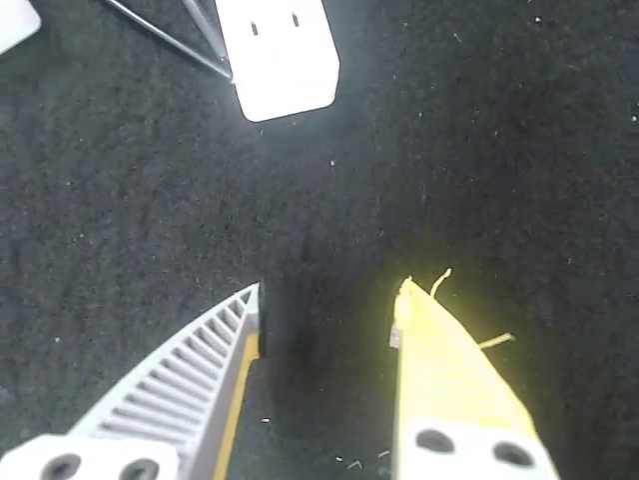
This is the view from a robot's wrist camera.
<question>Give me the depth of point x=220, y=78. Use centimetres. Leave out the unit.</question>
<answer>15.1</answer>
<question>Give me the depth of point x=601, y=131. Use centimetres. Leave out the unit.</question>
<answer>15.7</answer>
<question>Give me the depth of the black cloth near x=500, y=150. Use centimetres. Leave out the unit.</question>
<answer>15.3</answer>
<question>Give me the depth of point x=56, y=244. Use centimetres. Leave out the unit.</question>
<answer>14.3</answer>
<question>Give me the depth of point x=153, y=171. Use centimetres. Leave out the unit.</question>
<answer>14.6</answer>
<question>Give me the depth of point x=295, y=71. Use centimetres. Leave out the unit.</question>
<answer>12.7</answer>
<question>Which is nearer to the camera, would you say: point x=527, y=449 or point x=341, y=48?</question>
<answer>point x=527, y=449</answer>
